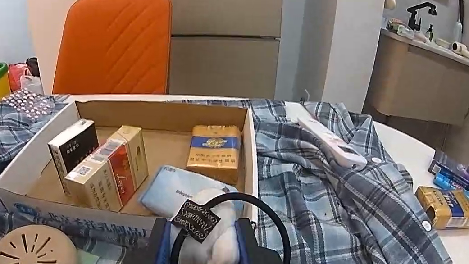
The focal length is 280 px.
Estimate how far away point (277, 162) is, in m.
0.309
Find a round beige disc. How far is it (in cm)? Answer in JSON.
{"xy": [35, 256], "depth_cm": 17.6}
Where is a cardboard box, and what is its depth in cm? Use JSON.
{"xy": [28, 187], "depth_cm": 26.1}
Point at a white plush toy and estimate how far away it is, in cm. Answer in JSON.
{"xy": [211, 260], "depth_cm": 11.0}
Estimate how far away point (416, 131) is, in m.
1.624
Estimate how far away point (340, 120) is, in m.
0.377
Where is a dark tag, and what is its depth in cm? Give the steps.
Pixel: (193, 217)
Edge pixels: (186, 232), (204, 207)
Size in the image = √((204 - 186)² + (232 - 207)²) = 31 px
Physical size ≈ 1.3 cm
Distance = focal length · physical size / size in the image = 280 · 1.3 / 31 = 11.7 cm
